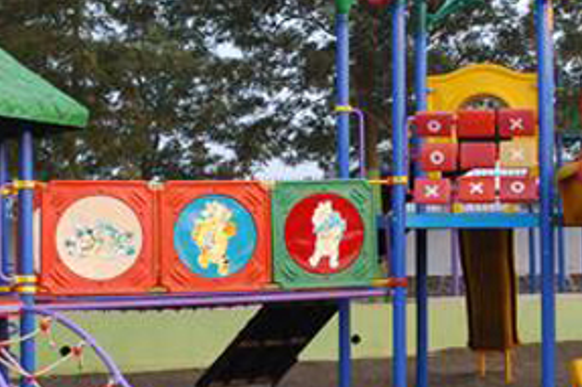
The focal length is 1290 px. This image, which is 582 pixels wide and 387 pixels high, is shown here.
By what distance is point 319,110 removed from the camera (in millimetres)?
24574

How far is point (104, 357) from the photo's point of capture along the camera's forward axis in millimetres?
9022

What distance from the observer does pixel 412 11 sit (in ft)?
47.6

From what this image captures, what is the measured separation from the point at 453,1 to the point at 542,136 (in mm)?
2326

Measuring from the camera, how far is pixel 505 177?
11.6 metres

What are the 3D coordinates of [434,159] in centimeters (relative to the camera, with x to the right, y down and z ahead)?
(132, -32, 1185)

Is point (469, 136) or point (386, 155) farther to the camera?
point (386, 155)

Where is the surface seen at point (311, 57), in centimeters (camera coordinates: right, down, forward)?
(36, -244, 2325)

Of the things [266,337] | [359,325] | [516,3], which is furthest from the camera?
[516,3]

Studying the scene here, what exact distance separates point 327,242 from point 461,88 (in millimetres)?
2548

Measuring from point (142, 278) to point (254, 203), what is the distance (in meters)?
1.24

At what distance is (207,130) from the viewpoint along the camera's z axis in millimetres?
28905

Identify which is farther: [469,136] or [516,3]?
[516,3]

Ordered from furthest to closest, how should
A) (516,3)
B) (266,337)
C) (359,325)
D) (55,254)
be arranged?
(516,3) → (359,325) → (266,337) → (55,254)

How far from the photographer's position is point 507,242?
14.4m

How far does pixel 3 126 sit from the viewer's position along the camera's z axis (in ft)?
39.0

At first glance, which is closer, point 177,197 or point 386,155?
point 177,197

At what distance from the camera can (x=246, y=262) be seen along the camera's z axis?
11182 millimetres

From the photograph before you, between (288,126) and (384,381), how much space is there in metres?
9.36

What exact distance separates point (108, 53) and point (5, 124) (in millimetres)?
10292

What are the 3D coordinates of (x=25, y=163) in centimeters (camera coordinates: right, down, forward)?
(-219, -25, 1064)

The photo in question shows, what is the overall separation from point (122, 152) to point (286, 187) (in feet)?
42.0

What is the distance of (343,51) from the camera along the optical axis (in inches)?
514
